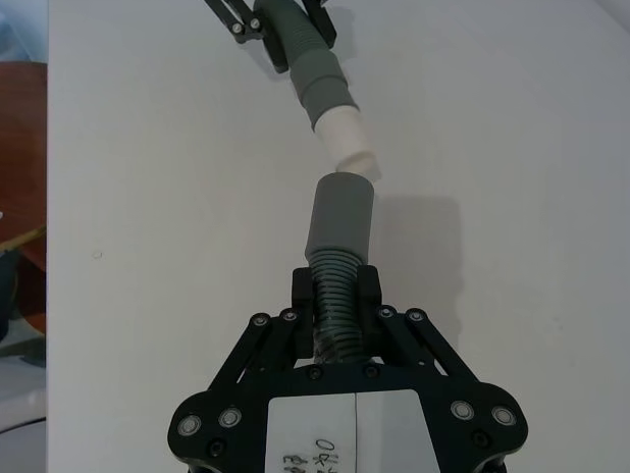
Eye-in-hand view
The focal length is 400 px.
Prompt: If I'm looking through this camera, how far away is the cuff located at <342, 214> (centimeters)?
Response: 17.7 cm

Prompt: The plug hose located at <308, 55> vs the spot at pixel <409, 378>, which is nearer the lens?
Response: the spot at pixel <409, 378>

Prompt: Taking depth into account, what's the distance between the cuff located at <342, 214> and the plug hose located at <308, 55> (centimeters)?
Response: 8.9 cm

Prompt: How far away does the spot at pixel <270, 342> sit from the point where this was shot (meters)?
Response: 0.144 m

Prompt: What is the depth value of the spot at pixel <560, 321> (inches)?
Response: 7.8 in

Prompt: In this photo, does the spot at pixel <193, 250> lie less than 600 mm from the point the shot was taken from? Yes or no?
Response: yes

